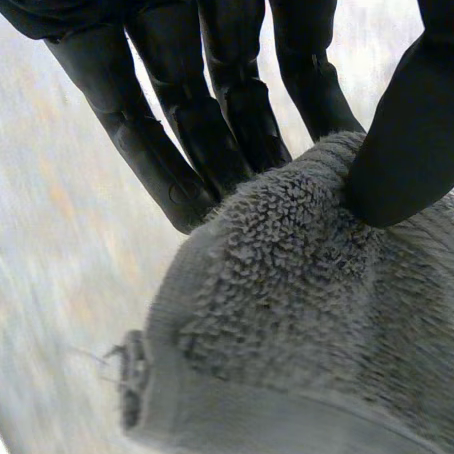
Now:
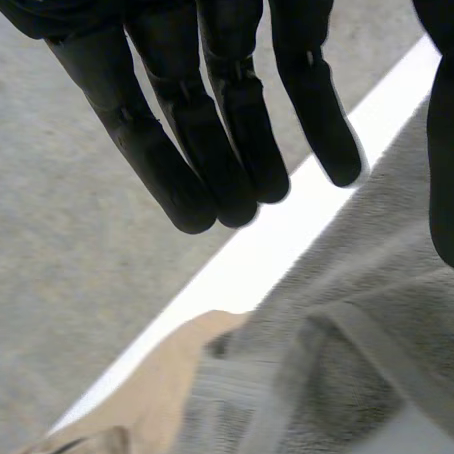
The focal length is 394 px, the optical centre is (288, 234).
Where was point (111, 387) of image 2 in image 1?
out of view
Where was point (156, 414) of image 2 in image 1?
out of view
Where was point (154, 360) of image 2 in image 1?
out of view
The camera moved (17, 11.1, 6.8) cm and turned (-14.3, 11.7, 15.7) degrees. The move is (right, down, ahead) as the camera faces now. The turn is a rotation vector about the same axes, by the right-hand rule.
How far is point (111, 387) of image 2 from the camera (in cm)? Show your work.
In image 1: out of view, so can't triangulate
Depth by eye: about 59.1 cm
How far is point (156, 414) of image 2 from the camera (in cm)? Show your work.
In image 1: out of view, so can't triangulate
Depth by eye: about 33.5 cm
